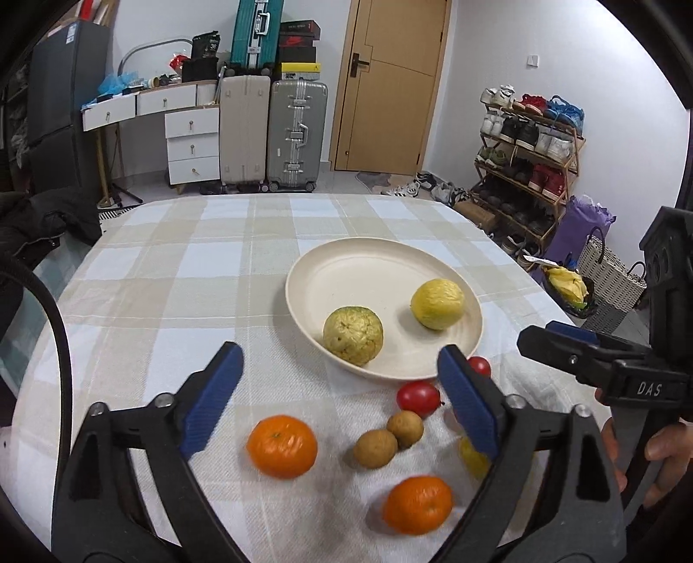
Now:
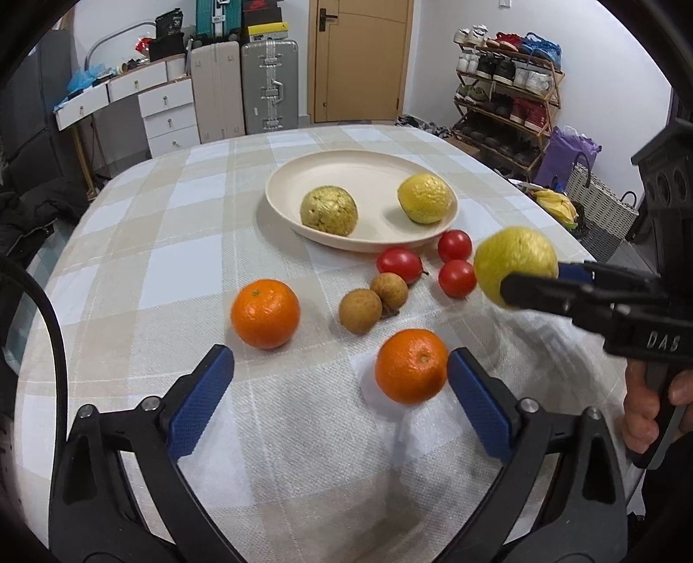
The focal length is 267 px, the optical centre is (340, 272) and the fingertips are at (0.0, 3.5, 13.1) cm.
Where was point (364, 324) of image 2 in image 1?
[379, 465]
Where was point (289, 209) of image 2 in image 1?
[309, 313]
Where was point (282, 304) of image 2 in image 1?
[301, 447]
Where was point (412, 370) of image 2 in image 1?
[421, 518]
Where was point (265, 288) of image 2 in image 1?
[285, 432]
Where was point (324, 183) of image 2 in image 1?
[349, 291]
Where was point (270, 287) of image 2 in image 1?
[290, 431]
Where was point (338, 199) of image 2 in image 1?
[366, 330]
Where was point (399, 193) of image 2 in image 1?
[418, 300]
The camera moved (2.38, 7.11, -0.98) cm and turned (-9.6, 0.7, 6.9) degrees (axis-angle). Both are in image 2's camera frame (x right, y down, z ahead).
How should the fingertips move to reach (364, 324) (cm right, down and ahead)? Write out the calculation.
Match in image 1: (379, 465)
Lens distortion: too large to triangulate
Estimated depth: about 18.6 cm
Right of the camera = (x - centre x) * depth / focal length = (364 - 340) * 18.6 / 267 = 1.7 cm
Down from the camera = (y - centre y) * depth / focal length = (324 - 272) * 18.6 / 267 = 3.6 cm
Offset = (right, down, depth) - fingertips = (1.7, 3.6, 18.6) - (0.0, 3.5, 13.1) = (1.7, 0.1, 5.5) cm
Between the fingers? no
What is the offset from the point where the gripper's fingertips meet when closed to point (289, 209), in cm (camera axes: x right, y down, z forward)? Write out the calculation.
Match in image 1: (309, 313)
Lens distortion: small
Corrected for the turn = (309, 313) rotated by (9.6, -0.7, -6.9) degrees = (309, 272)
Disparity in y = 272 - 209 = 63 px
Pixels from centre = 272 - 272 = 0 px
Depth = (focal length * move down - pixels from centre * move ahead) / disparity = (267 * 7.11 - 0 * (-0.98)) / 63 = (1898.37 - 0) / 63 = 1898.37 / 63 = 30.1 cm
Right of the camera: about -5.9 cm
Down from the camera: about -7.4 cm
Offset = (right, down, depth) - fingertips = (-5.9, -7.4, 30.1) - (0.0, 3.5, 13.1) = (-5.9, -10.9, 17.0) cm
Between the fingers? no
